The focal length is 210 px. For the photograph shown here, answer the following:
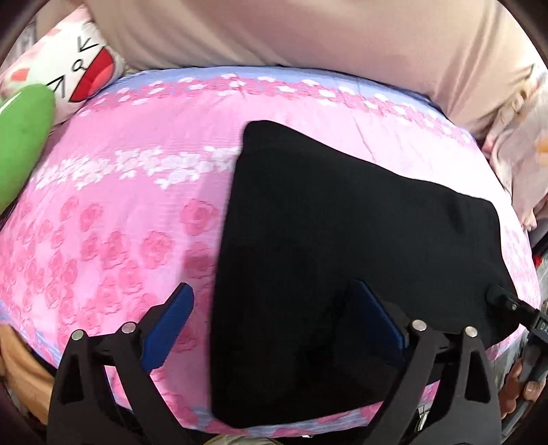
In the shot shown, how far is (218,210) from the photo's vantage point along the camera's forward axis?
191mm

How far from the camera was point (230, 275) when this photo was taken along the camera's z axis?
0.144m

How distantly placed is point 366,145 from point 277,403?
0.329 m

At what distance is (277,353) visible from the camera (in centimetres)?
11.6

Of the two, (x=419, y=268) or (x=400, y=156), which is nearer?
(x=419, y=268)

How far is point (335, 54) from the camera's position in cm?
36.0

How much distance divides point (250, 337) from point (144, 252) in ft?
0.377

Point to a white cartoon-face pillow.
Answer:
(74, 74)

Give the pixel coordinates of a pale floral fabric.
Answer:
(521,161)

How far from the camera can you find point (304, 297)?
0.441 feet

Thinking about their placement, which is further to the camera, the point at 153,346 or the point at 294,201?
the point at 294,201

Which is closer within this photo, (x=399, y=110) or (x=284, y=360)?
(x=284, y=360)

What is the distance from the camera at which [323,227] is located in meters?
0.159

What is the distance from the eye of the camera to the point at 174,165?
0.219m

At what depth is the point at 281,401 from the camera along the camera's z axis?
0.098 m

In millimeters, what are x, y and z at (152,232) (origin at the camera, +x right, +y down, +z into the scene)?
(-109, 8, 170)

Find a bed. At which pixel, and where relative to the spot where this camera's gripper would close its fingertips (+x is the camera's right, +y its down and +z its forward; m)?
(137, 212), offset (-0.135, -0.046, 0.049)

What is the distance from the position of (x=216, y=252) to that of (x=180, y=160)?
131 mm

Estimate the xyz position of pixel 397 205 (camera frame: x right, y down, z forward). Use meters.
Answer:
(0.117, -0.017, 0.171)

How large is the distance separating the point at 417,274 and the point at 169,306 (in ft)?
0.584
